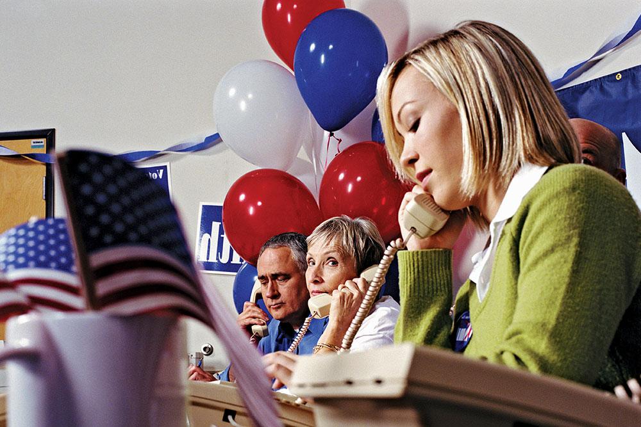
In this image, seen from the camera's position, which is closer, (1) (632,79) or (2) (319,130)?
(1) (632,79)

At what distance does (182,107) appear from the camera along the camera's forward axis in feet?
13.1

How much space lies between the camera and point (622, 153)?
87.8 inches

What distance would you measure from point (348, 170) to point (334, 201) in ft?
0.45

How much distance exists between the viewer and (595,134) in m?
2.10

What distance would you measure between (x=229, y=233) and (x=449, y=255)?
1.72m

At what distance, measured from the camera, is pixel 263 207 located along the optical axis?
2766 millimetres

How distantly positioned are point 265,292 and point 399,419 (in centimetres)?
245

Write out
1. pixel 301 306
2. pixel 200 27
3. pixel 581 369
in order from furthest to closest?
pixel 200 27, pixel 301 306, pixel 581 369

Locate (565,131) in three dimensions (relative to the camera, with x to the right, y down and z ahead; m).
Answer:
(0.35, -0.12, 1.09)

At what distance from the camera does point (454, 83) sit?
1125 millimetres

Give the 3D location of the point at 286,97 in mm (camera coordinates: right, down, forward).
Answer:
(-129, -444, 2910)

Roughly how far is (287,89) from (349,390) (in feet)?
8.72

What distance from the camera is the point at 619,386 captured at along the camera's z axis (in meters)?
0.79

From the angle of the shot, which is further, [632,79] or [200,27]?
[200,27]

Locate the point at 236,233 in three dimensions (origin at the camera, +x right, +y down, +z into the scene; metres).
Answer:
(-0.32, 0.08, 2.89)

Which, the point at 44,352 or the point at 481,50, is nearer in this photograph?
the point at 44,352

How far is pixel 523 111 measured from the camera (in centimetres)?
109

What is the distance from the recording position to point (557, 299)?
2.20 feet

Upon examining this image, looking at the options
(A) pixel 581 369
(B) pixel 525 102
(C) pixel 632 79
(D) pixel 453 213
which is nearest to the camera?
(A) pixel 581 369

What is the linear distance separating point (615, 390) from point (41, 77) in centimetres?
418

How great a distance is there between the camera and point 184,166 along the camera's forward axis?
3951mm

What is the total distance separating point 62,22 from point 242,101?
1.99 m
